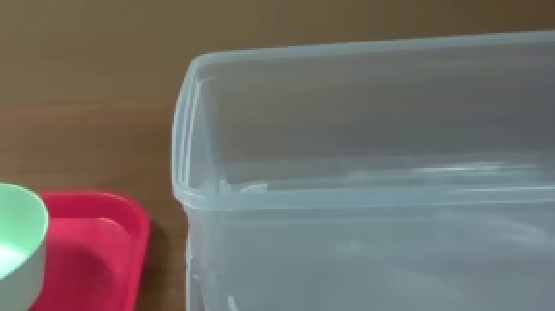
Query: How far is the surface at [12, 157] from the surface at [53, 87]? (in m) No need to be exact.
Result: Around 0.11 m.
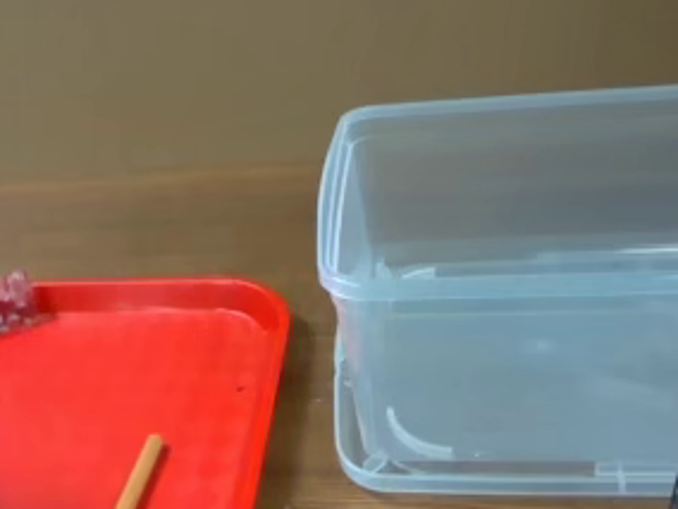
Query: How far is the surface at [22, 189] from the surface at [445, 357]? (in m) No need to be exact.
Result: Around 0.46 m.
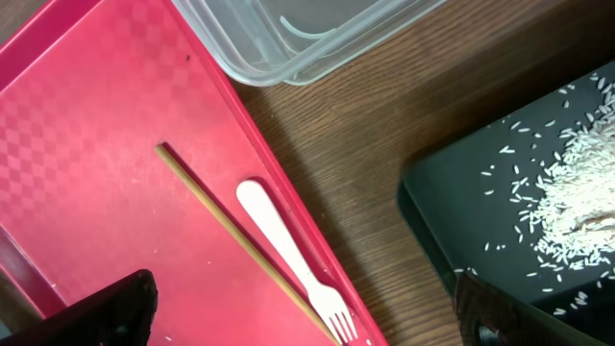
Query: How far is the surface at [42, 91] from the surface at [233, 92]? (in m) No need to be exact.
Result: Around 0.17 m.
